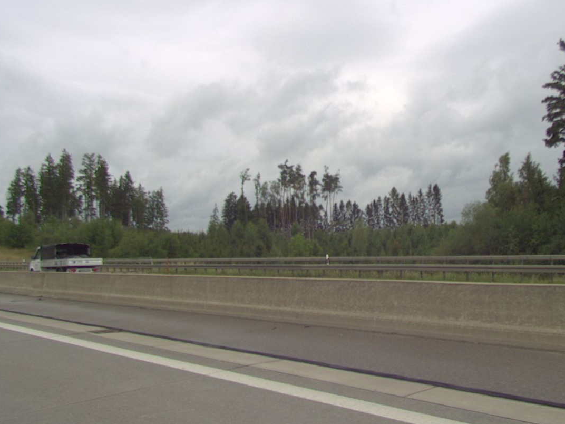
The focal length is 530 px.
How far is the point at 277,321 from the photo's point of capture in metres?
10.8

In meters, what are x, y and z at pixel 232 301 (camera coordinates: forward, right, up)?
(12.03, -1.13, -2.00)

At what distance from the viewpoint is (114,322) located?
39.8 ft

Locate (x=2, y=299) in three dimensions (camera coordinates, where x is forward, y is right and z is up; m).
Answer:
(20.00, -10.10, -3.15)

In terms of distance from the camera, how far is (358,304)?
9427 mm

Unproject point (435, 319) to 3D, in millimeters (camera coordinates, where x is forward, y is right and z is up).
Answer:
(8249, 2474, -1699)

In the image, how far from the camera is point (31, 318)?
552 inches

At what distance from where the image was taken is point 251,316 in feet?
37.2

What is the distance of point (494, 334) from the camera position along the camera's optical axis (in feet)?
24.5

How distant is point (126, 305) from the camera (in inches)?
600

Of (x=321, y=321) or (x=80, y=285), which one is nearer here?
(x=321, y=321)

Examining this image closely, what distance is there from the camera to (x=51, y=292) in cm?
1926

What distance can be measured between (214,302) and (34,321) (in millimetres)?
4398

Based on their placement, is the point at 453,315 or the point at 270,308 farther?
the point at 270,308

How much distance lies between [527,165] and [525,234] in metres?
17.1

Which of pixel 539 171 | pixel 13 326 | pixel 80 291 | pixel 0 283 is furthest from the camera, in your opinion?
pixel 539 171

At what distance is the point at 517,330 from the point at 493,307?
510 millimetres

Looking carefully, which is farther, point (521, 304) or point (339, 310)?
point (339, 310)

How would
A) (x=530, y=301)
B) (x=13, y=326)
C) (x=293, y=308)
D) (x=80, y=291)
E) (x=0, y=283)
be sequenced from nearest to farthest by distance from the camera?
(x=530, y=301) < (x=293, y=308) < (x=13, y=326) < (x=80, y=291) < (x=0, y=283)

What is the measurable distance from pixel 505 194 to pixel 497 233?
8092 millimetres

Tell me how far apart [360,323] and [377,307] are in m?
0.42

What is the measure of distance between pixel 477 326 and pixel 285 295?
4269 millimetres

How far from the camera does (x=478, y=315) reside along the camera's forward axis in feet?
25.3
